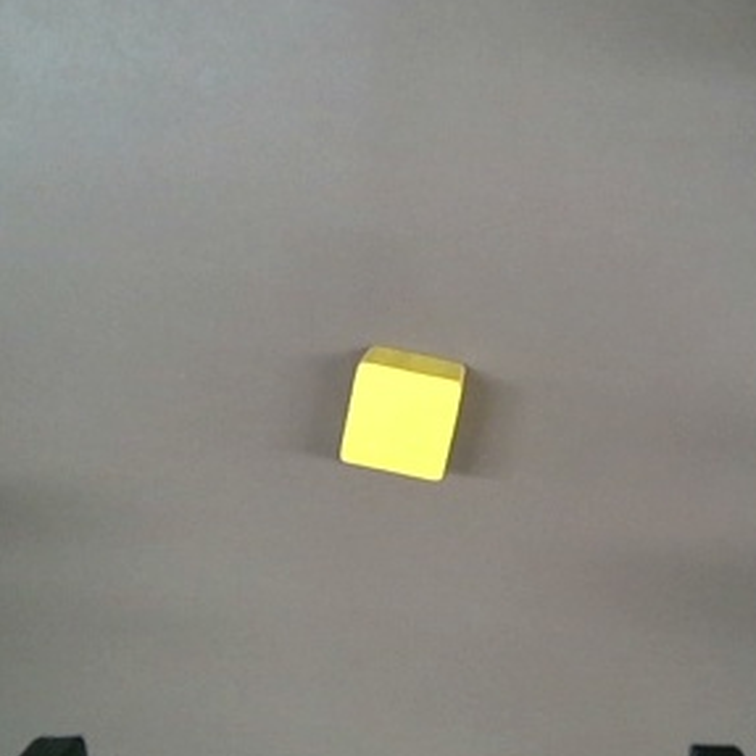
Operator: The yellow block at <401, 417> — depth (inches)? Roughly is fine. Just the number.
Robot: 19
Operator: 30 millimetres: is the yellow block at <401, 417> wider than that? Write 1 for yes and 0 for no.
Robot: 1
